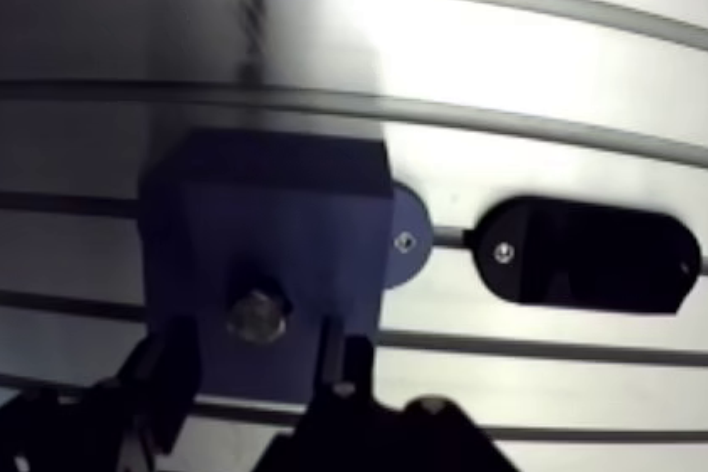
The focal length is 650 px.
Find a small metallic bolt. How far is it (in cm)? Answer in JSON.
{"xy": [256, 318], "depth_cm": 18.6}
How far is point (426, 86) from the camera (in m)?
0.234
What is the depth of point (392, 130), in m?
0.242
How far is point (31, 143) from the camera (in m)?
0.240
